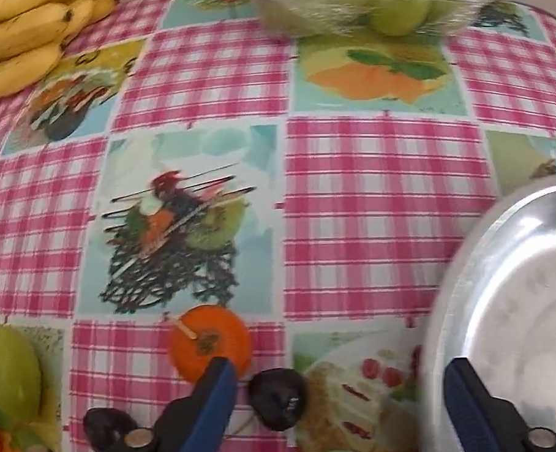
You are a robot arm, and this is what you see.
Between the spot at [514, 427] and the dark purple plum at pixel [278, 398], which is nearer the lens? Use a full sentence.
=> Between the dark purple plum at pixel [278, 398] and the spot at [514, 427], the one closer to the camera is the spot at [514, 427].
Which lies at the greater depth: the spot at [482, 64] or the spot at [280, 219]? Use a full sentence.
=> In this photo, of the spot at [482, 64] and the spot at [280, 219], the more distant one is the spot at [482, 64].
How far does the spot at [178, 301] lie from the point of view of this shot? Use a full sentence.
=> The spot at [178, 301] appears at a camera distance of 18.8 centimetres.
